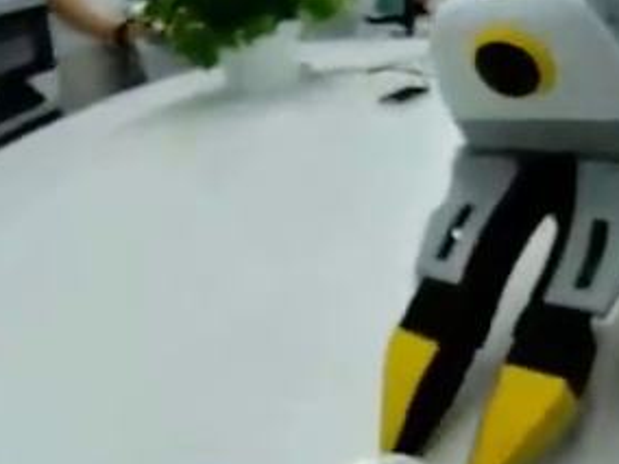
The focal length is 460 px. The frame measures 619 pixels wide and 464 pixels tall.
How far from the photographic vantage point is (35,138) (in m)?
0.874

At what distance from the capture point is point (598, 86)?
0.386ft

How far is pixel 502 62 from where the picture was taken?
131 mm

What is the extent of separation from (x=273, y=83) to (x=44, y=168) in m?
0.407

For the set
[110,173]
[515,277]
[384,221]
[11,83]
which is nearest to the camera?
[515,277]

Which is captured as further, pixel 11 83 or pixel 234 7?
pixel 11 83

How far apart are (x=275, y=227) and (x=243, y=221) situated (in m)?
0.030

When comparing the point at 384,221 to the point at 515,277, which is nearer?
the point at 515,277

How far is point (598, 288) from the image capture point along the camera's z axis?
0.119 meters

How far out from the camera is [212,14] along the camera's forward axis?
701 mm

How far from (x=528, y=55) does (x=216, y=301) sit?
194 mm

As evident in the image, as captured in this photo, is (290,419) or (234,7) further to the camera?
(234,7)

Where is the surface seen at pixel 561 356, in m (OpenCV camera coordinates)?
(0.073, 0.035, 0.117)

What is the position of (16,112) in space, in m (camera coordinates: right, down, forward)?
(-1.501, -0.640, 1.956)

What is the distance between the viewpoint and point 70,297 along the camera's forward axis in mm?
272

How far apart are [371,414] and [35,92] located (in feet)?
8.333

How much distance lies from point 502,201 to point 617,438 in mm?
104

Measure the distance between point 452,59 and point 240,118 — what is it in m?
0.532

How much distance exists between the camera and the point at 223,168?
0.451 meters

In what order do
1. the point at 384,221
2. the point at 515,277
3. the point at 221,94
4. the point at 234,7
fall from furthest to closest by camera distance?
the point at 221,94
the point at 234,7
the point at 384,221
the point at 515,277

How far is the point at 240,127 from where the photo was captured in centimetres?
59.7

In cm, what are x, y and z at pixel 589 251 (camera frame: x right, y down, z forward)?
(8.8, 0.4, 12.8)

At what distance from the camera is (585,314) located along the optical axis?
0.118m
